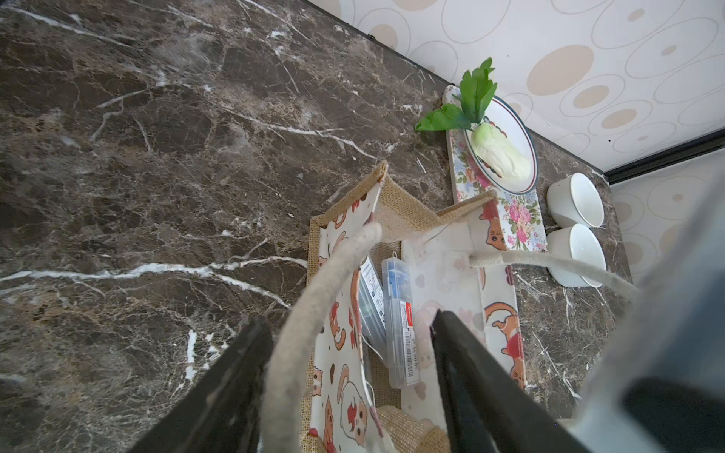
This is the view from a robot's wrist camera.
For this image, determine the depth of the spot at pixel (394, 148). In centimetres, please. 39 centimeters
What is the distance between the camera and the spot at pixel (391, 287) (centimetres)? 28 centimeters
Estimate depth: the spot at pixel (575, 38). In centimetres, please. 44 centimeters
Checking: how far is the spot at pixel (59, 185) from my camera right now (centimetres)? 22 centimeters
The spot at pixel (618, 162) closer than the spot at pixel (200, 191)? (yes/no) No
Camera distance of the spot at pixel (131, 89) (centimetres)? 26 centimeters
How far is the spot at pixel (59, 185) located from the spot at pixel (618, 162) (centimetres)? 111 centimeters
